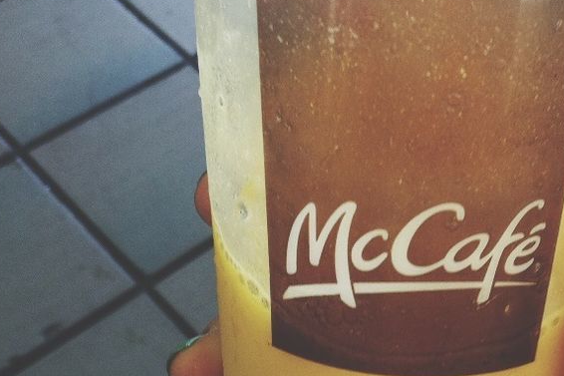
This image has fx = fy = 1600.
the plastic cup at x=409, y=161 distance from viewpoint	27cm.
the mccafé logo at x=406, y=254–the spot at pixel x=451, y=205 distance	1cm.
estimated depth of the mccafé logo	28cm.
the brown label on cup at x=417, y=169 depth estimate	27cm.
